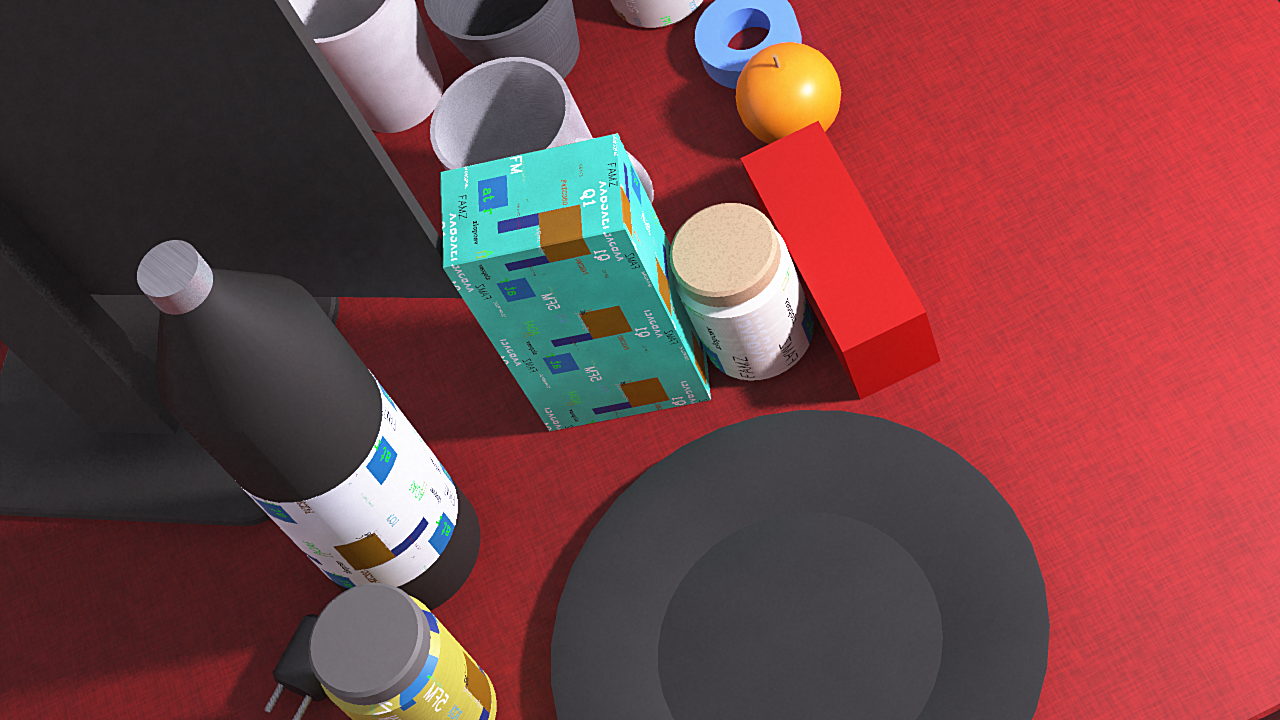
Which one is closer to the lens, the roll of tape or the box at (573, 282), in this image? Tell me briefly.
The box.
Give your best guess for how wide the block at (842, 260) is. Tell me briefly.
Best guess: 5 centimetres.
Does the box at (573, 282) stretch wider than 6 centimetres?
yep
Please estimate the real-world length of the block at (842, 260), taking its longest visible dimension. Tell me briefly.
It measures roughly 16 centimetres.
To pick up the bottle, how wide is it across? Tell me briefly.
About 9 centimetres.
